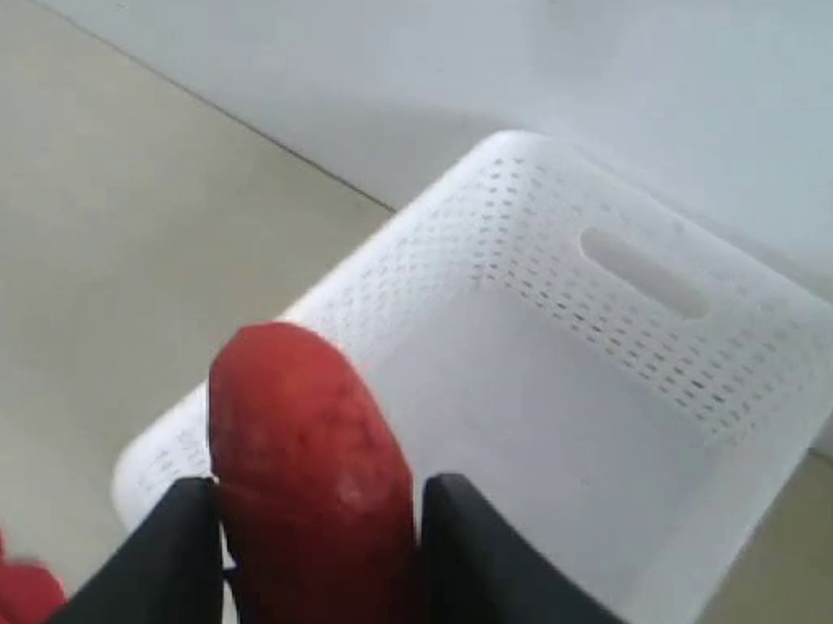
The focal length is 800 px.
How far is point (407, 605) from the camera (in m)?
0.081
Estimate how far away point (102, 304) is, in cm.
38.8
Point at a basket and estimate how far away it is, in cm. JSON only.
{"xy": [561, 343], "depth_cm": 36.4}
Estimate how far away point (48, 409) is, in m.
0.358
